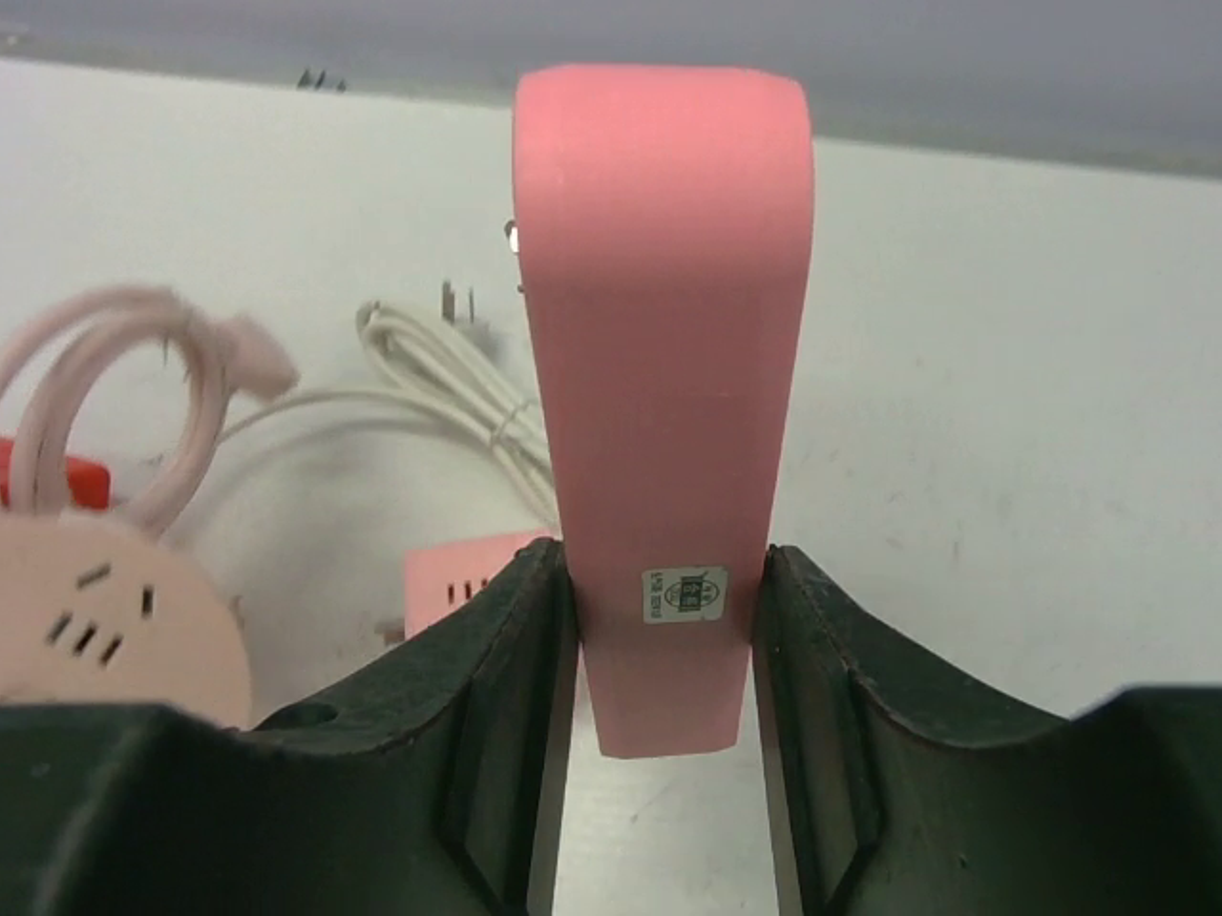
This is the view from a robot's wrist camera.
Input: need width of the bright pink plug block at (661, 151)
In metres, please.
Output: 0.03
